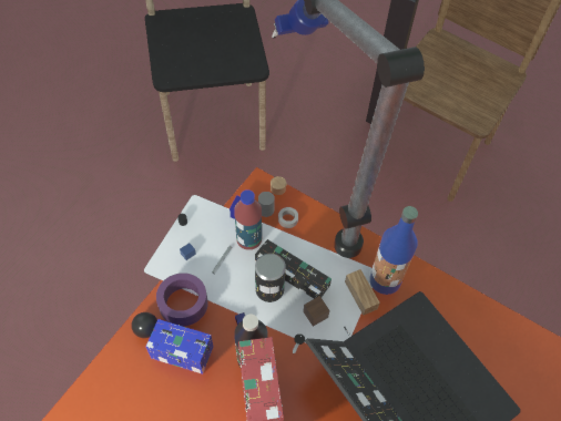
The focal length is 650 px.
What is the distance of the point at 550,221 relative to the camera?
271.5 centimetres

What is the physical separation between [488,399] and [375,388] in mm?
250

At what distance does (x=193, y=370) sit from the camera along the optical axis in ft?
4.520

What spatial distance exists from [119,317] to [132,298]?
0.087 meters

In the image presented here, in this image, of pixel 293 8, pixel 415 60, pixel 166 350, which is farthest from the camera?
pixel 293 8

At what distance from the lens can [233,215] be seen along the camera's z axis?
5.168ft

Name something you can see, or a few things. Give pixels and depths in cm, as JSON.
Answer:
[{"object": "laptop", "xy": [417, 389], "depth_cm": 135.5}, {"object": "box", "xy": [261, 392], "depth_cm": 115.0}]

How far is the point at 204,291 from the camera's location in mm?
1430

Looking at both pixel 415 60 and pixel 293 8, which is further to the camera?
pixel 293 8

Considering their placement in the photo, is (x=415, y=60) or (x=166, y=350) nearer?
(x=415, y=60)

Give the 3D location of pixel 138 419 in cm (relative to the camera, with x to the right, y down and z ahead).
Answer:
(-29.2, 42.9, 132.7)

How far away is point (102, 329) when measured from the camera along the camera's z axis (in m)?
2.417

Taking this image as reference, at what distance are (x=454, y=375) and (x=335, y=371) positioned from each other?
32.7cm

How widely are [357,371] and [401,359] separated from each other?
12.6 centimetres

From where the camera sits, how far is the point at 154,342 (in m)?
1.338

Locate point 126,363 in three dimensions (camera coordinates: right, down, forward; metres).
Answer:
(-0.327, 0.329, 1.389)

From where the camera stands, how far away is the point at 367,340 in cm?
141.3

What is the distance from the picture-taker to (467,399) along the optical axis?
1.346 meters
